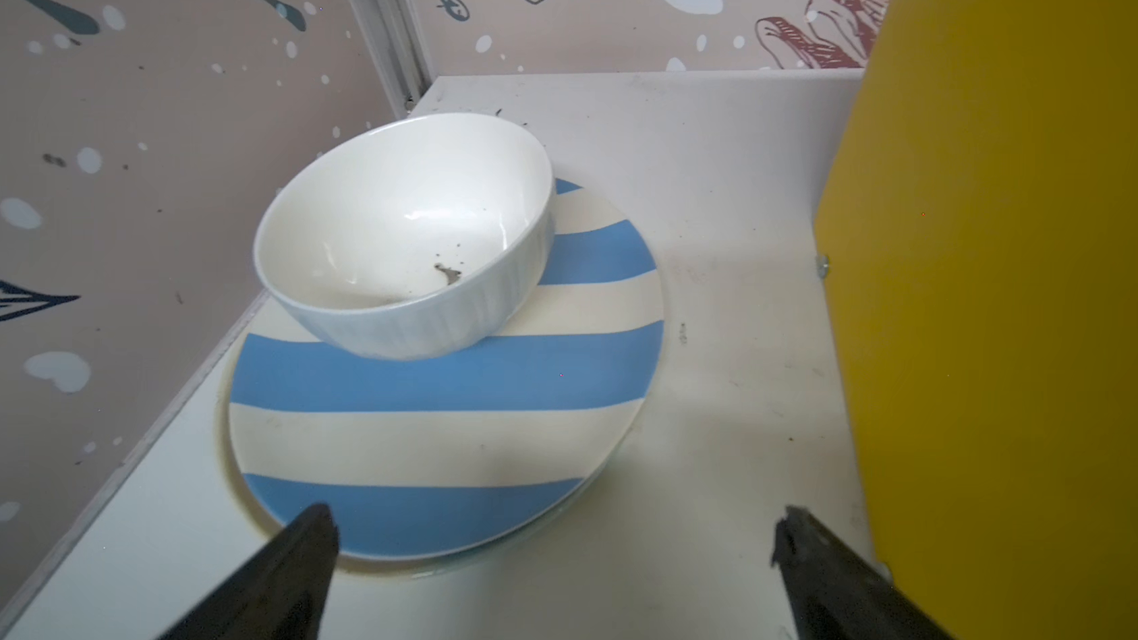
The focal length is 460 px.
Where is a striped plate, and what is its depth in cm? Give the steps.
Location: (444, 448)
Opposite edges: (243, 476), (662, 303)
Size in the image = √((662 − 243)² + (476 − 303)²) = 453 px
Physical size ≈ 18.4 cm
Depth = focal length × physical size ÷ size in the image = 460 × 18.4 ÷ 453 = 18.7 cm
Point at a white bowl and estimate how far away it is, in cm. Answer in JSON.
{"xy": [422, 206], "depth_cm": 23.5}
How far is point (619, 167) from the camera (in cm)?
30.8
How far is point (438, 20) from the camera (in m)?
0.44
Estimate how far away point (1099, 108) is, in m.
0.08
